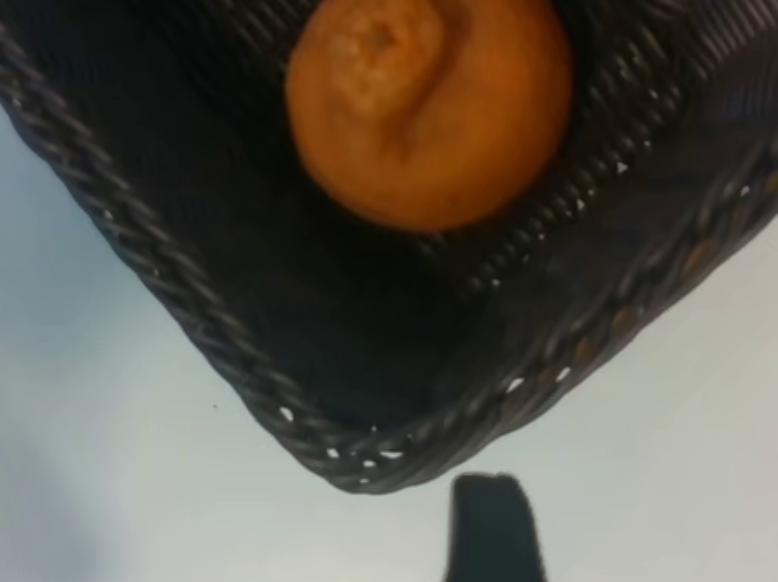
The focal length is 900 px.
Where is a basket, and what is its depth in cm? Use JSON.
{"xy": [128, 0], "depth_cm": 34.9}
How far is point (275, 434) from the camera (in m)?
0.240
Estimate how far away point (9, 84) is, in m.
0.269
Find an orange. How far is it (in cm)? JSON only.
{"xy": [430, 70], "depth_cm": 26.8}
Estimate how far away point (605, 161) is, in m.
0.310
